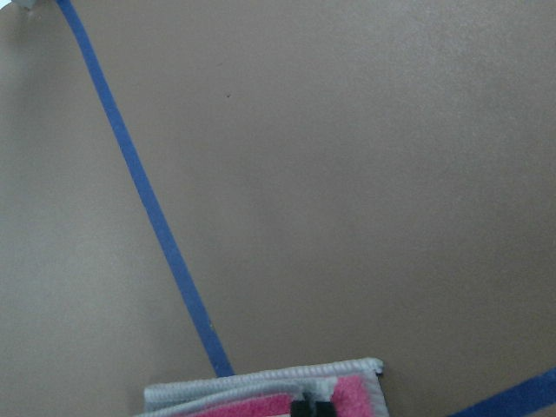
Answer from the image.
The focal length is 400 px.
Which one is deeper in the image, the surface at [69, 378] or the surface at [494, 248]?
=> surface at [69, 378]
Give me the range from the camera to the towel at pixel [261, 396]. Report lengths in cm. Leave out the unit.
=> 17.7
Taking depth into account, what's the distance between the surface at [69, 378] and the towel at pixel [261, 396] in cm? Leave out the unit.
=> 14.3
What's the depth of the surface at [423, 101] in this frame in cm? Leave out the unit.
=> 17.4
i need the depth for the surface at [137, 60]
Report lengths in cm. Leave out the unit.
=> 25.9
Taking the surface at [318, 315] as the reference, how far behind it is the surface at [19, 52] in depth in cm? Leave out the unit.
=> 14.0
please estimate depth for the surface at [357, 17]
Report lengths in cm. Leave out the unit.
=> 19.4
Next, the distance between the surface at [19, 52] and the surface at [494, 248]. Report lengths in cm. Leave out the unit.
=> 36.5
